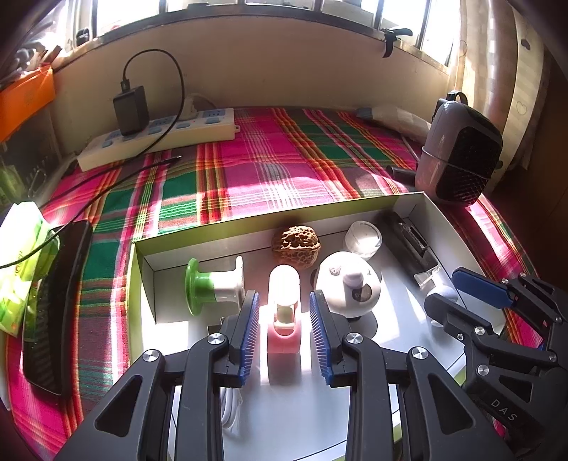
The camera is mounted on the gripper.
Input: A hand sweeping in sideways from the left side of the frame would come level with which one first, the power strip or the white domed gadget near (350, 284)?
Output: the power strip
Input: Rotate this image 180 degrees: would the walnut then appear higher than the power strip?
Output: yes
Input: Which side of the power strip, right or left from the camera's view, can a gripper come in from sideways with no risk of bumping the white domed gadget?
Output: left
